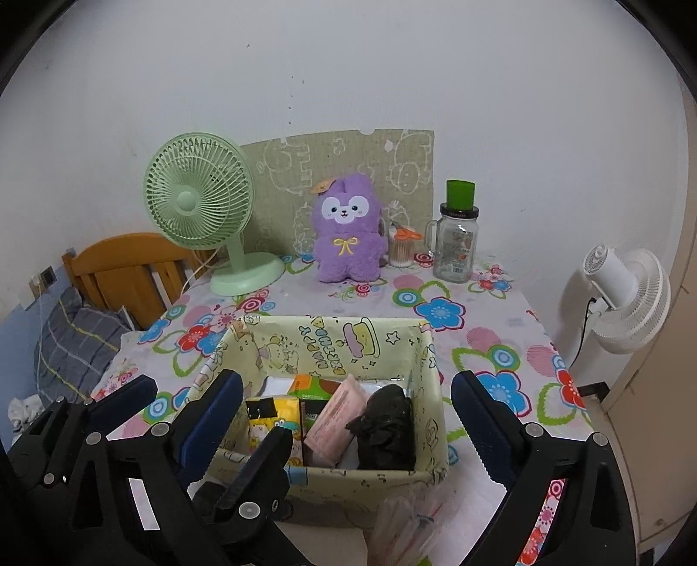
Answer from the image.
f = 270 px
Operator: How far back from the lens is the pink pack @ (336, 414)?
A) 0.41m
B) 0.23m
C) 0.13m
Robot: B
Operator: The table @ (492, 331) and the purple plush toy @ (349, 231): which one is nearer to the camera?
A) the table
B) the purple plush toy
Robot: A
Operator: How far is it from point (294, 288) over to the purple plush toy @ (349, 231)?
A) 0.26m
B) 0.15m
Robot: B
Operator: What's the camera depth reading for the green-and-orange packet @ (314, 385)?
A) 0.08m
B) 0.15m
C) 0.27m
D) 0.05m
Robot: C
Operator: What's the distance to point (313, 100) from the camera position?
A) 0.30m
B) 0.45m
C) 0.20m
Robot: B
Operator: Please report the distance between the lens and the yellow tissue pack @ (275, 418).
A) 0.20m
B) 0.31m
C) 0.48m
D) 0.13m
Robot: A
